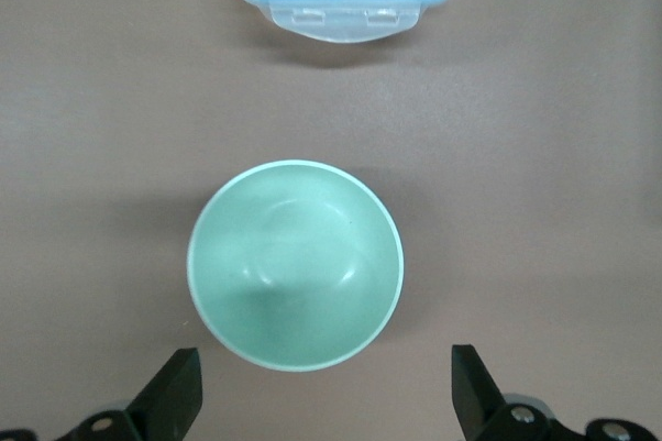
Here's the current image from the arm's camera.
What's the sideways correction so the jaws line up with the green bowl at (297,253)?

Around 2.9 centimetres to the left.

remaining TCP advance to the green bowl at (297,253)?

Looks like 14.6 centimetres.

